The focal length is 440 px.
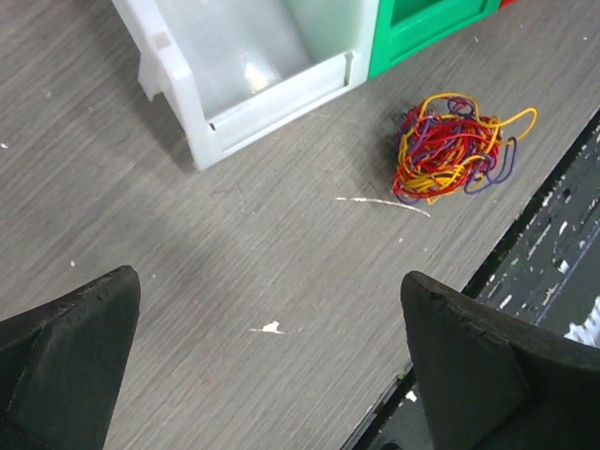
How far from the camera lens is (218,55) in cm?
26.8

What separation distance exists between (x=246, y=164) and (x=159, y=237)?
0.071 metres

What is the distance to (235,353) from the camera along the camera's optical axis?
0.279 metres

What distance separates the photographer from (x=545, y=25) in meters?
0.375

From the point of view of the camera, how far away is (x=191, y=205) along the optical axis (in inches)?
10.45

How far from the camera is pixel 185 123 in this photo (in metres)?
0.207

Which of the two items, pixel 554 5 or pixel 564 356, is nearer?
pixel 564 356

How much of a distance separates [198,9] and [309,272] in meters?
0.181

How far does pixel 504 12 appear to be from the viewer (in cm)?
35.8

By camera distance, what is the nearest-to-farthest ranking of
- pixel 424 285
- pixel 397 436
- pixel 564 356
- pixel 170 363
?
pixel 564 356 → pixel 424 285 → pixel 170 363 → pixel 397 436

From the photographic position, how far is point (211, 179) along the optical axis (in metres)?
0.270

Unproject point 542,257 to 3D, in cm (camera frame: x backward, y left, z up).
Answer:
(-37.8, -20.3, -2.8)

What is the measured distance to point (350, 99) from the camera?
30.6 cm

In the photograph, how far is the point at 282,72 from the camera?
0.284 metres

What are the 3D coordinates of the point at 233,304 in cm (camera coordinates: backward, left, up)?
(-27.8, 4.3, -5.1)

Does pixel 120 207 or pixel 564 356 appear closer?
pixel 564 356

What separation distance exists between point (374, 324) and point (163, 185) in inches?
6.89

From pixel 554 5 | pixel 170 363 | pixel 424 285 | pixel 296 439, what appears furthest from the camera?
pixel 554 5

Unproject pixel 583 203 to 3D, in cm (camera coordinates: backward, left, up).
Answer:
(-39.5, -24.8, 1.9)

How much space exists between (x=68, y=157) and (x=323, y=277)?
0.175 m

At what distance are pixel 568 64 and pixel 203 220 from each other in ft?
1.118

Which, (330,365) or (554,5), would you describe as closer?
(330,365)

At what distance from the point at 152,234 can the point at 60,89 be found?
96 mm
